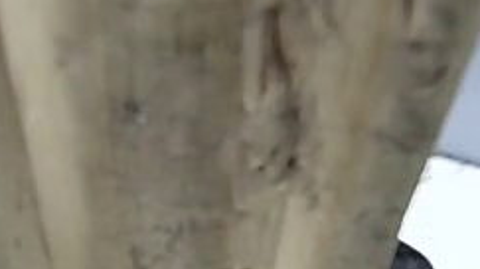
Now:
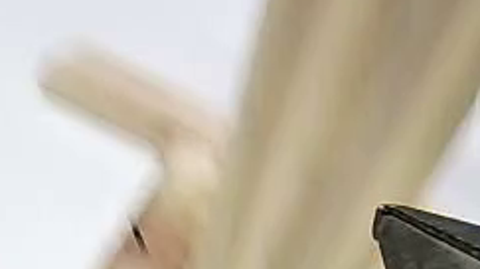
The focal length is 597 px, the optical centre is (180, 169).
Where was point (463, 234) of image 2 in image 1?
on the gripper
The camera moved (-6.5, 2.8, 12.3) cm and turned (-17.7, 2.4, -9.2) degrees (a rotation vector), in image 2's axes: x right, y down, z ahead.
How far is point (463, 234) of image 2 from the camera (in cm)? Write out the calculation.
Match in image 1: it moves with the camera, so can't triangulate
Depth ≈ 8.2 cm
